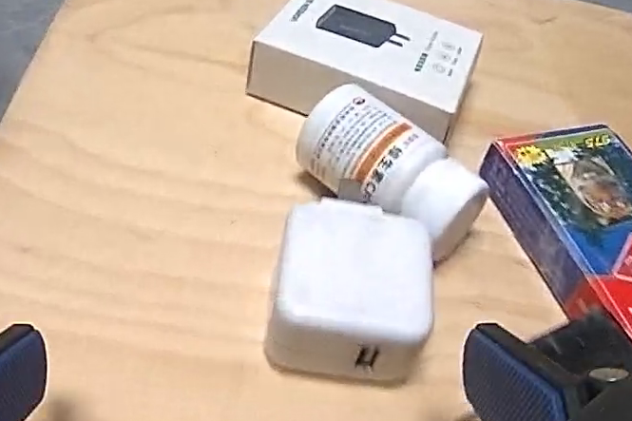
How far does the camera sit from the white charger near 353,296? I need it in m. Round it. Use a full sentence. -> The white charger near 353,296 sits 0.17 m from the camera.
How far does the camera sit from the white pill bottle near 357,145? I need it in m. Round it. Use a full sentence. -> The white pill bottle near 357,145 sits 0.21 m from the camera.
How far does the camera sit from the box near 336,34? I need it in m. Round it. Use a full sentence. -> The box near 336,34 sits 0.25 m from the camera.
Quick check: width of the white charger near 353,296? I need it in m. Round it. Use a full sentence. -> Edge to edge, the white charger near 353,296 spans 0.04 m.
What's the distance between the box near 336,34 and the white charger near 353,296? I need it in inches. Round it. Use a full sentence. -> The estimated distance from the white charger near 353,296 to the box near 336,34 is 4 in.
